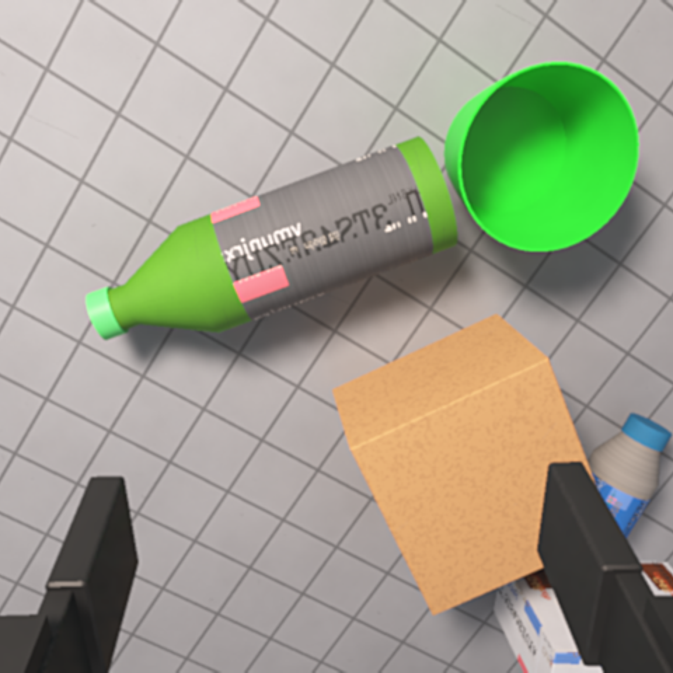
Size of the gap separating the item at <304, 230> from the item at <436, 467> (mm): 68
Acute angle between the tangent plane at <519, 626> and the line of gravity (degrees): 0
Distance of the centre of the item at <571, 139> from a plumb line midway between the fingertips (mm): 156
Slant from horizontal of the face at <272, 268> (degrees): 3
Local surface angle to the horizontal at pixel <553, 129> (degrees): 0
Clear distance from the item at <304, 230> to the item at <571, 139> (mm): 6
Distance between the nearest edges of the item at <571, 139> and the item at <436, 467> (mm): 58
